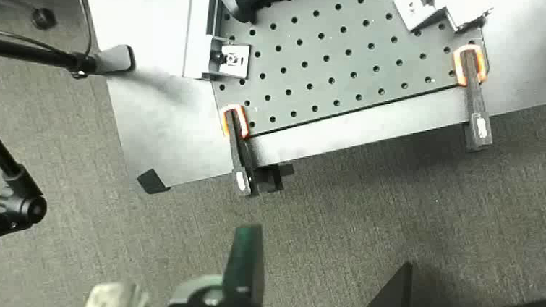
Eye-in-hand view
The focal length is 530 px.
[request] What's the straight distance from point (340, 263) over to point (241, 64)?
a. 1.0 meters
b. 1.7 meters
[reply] a. 1.0 meters
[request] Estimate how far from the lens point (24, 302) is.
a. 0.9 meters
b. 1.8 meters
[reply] b. 1.8 meters
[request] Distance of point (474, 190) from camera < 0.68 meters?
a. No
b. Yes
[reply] a. No
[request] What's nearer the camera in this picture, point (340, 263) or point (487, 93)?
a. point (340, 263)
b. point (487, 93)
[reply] b. point (487, 93)
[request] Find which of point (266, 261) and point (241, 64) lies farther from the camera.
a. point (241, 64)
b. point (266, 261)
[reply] b. point (266, 261)
